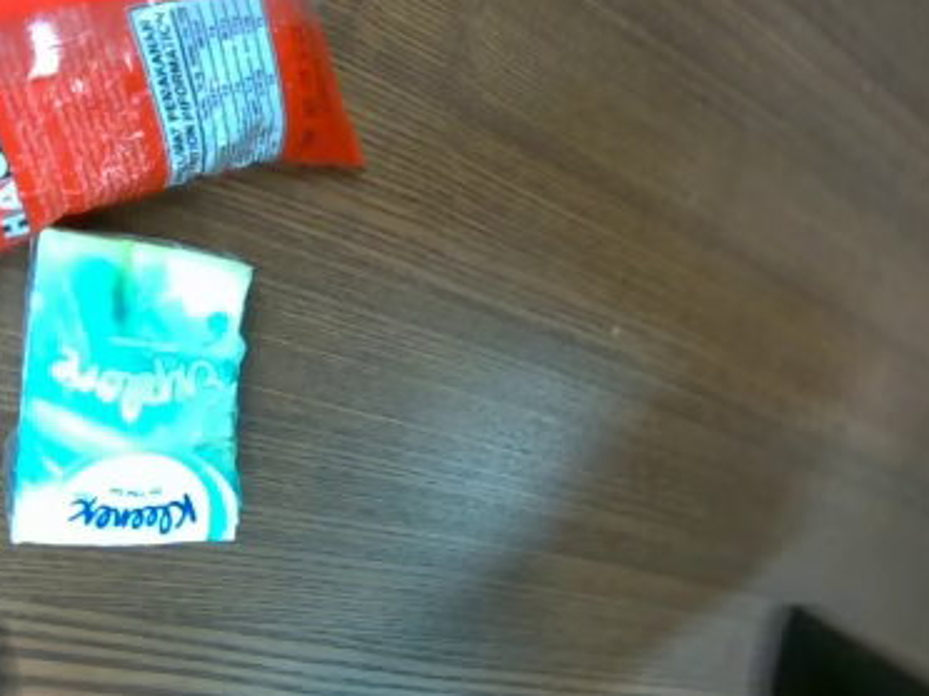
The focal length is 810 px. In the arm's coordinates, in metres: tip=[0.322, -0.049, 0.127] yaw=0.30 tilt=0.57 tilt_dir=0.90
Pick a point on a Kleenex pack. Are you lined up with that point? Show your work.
Kleenex pack: pixel (133, 387)
Where the gripper would land: (159, 445)
Error right in the image ≈ -0.005 m
Error up in the image ≈ 0.014 m
Image right, in the arm's axes = (cos(yaw), sin(yaw)) = (cos(0.30), sin(0.30)) = (0.955, 0.296)
Image up, in the arm's axes = (-sin(yaw), cos(yaw)) = (-0.296, 0.955)
Move = error right * image right + error up * image up = -0.005 * (0.955, 0.296) + 0.014 * (-0.296, 0.955) = (-0.009, 0.012) m
Goal = tip + move = (0.322, -0.049) + (-0.009, 0.012) = (0.313, -0.037) m
Distance to move = sqrt((-0.009)^2 + 0.012^2) = 0.015 m
Lined up (within 0.02 m)? 0.015 < 0.02, so yes
